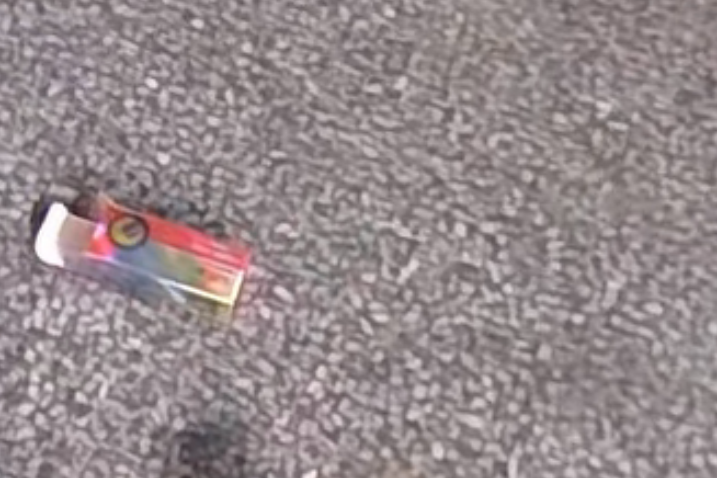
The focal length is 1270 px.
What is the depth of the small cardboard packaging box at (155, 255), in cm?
51.4
